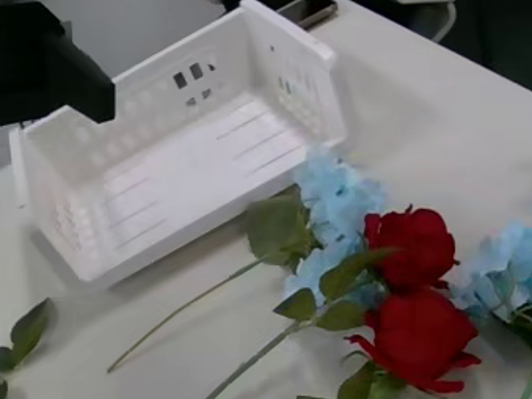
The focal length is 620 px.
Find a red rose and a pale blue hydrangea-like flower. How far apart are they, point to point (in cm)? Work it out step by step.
Red rose: at (418, 338), depth ≈ 42.9 cm
Pale blue hydrangea-like flower: at (512, 269), depth ≈ 43.4 cm
Difference in the image plane ≈ 8.4 cm
Depth difference = 43.4 - 42.9 = 0.5 cm
Total distance = √(difference in the image plane² + depth difference²) = √(8.4² + 0.5²) = 8.4 cm
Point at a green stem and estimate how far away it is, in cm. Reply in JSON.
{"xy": [275, 343], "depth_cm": 55.5}
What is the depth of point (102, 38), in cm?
231.8
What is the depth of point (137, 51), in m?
2.39
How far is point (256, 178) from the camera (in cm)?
72.3
